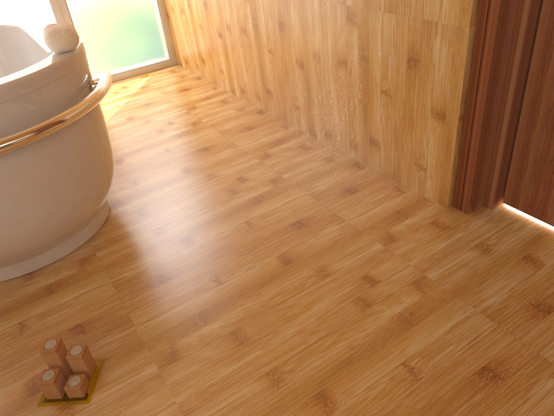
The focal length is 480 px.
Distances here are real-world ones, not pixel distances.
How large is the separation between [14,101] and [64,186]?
32cm

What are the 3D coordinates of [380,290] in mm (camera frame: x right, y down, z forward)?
(321, 256, 1486)

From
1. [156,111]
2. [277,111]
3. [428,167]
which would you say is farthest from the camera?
[156,111]

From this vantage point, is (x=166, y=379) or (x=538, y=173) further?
(x=538, y=173)

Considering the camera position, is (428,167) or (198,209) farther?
(198,209)

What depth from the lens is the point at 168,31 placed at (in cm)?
353

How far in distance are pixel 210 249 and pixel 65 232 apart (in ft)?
1.66

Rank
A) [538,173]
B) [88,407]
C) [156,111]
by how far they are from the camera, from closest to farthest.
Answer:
[88,407], [538,173], [156,111]

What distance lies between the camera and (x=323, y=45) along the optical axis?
2062 millimetres

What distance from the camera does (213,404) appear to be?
121 cm

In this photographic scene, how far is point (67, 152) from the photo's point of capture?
1.53m

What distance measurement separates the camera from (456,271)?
1.52 meters

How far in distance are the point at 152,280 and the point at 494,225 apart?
3.95 ft

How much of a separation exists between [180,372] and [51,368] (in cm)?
35

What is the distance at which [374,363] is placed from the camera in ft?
4.16

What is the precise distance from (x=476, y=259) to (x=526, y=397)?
0.51 meters

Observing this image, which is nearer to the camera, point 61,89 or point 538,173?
point 61,89

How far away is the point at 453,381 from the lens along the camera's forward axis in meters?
1.20

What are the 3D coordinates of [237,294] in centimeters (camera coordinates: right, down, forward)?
(-13, 28, 153)

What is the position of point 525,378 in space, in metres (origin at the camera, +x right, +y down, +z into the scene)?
(0.61, 0.42, 1.19)

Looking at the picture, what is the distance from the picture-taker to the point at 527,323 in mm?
1327

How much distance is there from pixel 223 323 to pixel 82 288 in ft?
1.78

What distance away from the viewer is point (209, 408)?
121 centimetres
